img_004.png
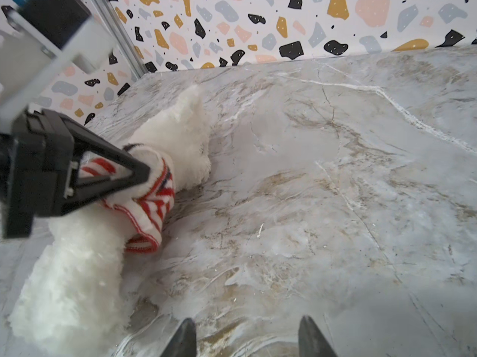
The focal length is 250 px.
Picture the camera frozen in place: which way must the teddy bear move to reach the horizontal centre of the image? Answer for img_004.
Right
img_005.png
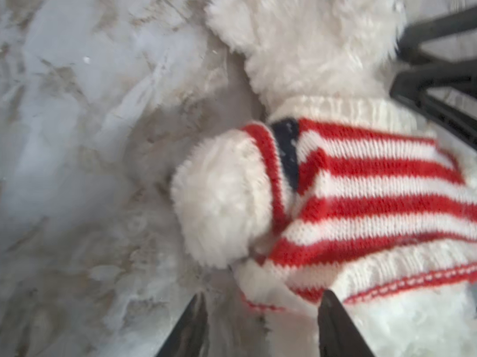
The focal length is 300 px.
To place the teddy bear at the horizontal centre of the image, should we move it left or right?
Left
